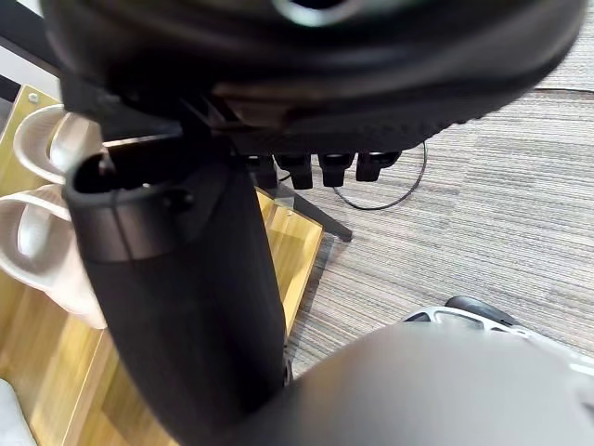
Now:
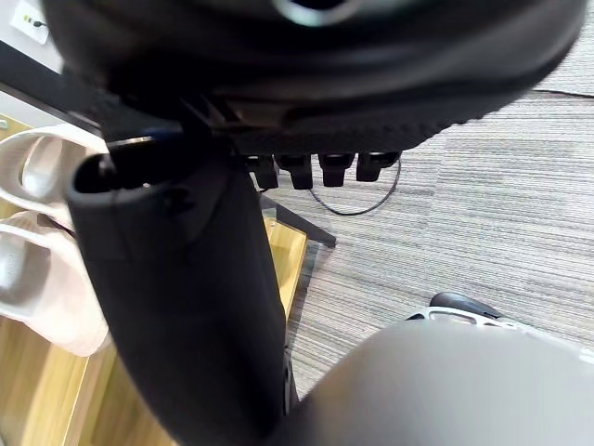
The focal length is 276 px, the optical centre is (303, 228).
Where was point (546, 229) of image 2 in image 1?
[575, 239]
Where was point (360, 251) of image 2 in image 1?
[376, 247]
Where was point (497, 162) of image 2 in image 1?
[530, 164]
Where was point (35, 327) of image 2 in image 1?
[55, 297]
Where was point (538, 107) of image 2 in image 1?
[579, 108]
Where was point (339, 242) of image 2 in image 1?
[355, 237]
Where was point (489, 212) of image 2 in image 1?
[516, 216]
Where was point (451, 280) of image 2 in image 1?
[469, 284]
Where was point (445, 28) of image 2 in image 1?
on the gripper
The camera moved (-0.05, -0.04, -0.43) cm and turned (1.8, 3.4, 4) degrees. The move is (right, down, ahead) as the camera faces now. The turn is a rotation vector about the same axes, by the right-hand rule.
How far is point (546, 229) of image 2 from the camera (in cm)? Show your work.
In image 1: (575, 239)
Lens distortion: small
Without the rotation = (575, 239) rotated by (-1.8, -3.4, -4) degrees = (545, 229)
Parallax in x = 545 - 546 = -1 px, too small to triangulate
Estimated depth ≈ 49.1 cm
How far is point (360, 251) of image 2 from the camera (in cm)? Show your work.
In image 1: (376, 247)
Lens distortion: small
Without the rotation = (376, 247) rotated by (-1.8, -3.4, -4) degrees = (360, 251)
Parallax in x = 360 - 360 = 0 px, too small to triangulate
Estimated depth ≈ 63.0 cm
